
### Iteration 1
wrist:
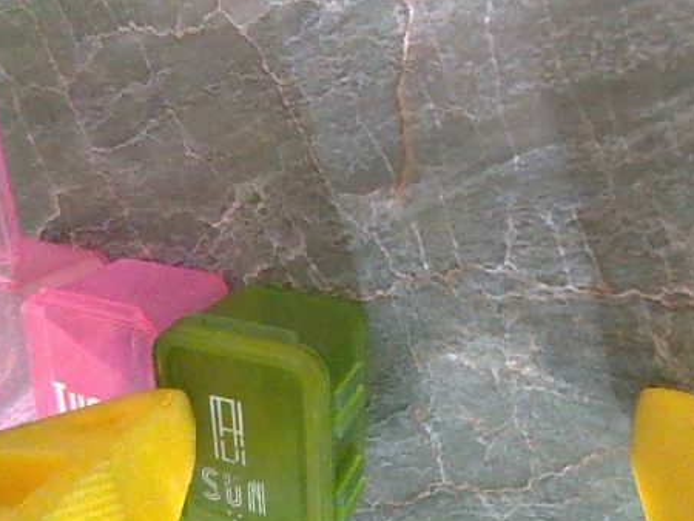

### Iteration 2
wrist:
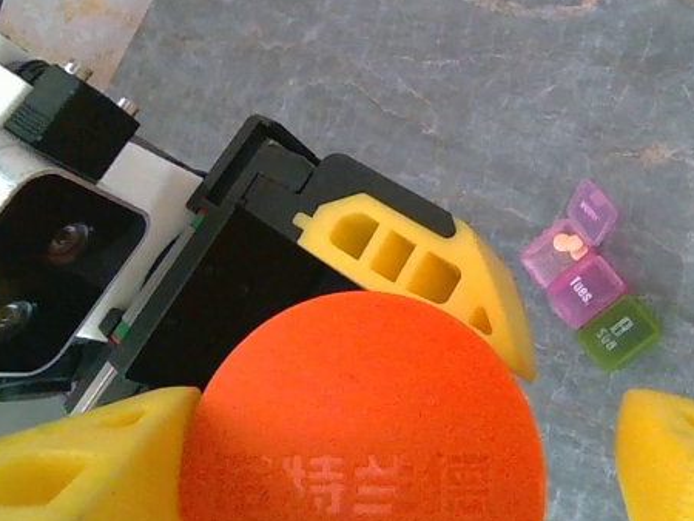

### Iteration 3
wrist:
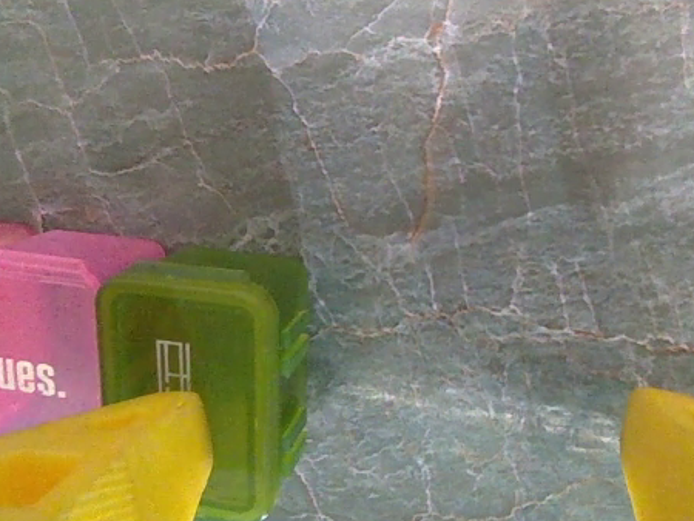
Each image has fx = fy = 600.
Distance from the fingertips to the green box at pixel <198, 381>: 3.4cm.
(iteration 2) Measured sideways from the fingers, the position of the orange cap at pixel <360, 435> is 0.7cm to the left.
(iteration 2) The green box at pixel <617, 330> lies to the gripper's right.
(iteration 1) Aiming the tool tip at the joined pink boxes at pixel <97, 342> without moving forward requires 5.2cm to the left and 0.7cm up.
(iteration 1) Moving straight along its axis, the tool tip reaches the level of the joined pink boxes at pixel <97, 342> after 0.9cm.
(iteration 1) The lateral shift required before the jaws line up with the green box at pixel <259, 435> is 2.3cm to the left.
